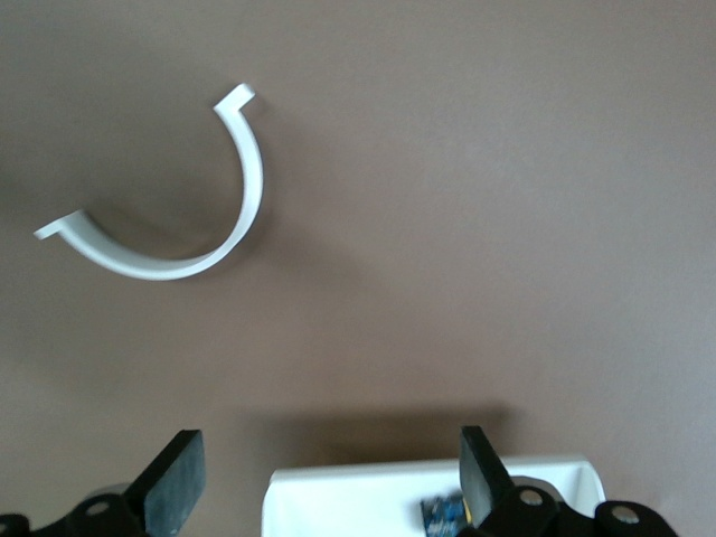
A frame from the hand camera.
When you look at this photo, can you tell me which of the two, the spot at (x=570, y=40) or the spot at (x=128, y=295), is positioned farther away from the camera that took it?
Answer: The spot at (x=128, y=295) sits farther back.
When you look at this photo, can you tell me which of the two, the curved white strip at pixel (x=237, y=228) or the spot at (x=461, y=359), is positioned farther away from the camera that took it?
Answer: The spot at (x=461, y=359) sits farther back.
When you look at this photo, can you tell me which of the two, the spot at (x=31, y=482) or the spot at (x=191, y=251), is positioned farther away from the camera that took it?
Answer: The spot at (x=31, y=482) sits farther back.
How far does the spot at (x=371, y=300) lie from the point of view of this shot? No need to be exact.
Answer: I'd estimate 372 millimeters.
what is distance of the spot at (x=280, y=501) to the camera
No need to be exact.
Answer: About 339 millimeters.
